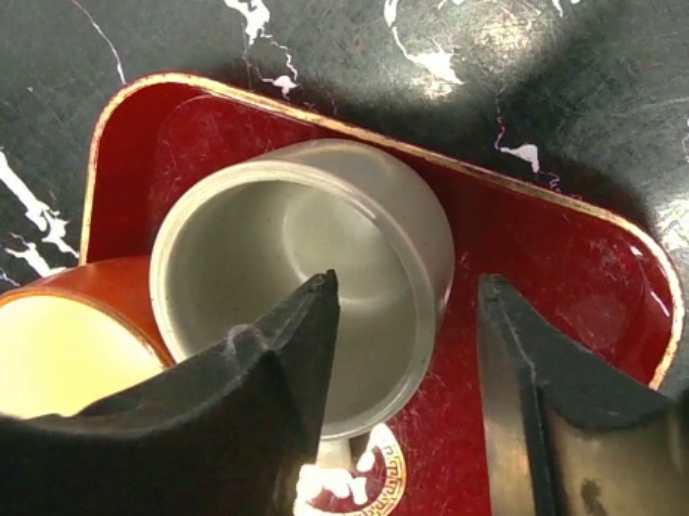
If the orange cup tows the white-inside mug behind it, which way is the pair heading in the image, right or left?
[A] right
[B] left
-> B
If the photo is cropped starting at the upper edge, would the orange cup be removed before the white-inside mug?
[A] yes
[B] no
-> B
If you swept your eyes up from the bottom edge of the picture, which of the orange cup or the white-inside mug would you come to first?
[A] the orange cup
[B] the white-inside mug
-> A
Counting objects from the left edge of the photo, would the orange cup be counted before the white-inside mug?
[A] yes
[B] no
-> A
